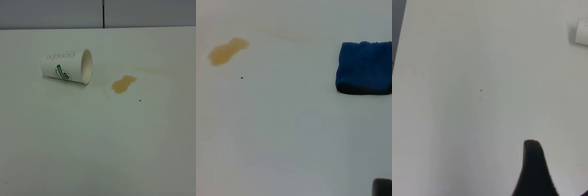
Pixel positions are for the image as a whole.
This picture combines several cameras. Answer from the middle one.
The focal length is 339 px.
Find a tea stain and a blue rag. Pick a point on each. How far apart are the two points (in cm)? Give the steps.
Tea stain: pixel (228, 51), depth ≈ 63.0 cm
Blue rag: pixel (370, 67), depth ≈ 58.6 cm
Difference across the image ≈ 26.0 cm
Depth difference = 63.0 − 58.6 = 4.4 cm
Total distance = √(difference across the image² + depth difference²) = √(26.0² + 4.4²) = 26.4 cm
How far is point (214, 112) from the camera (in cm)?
56.0
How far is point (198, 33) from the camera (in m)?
0.658
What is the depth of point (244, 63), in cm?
61.3
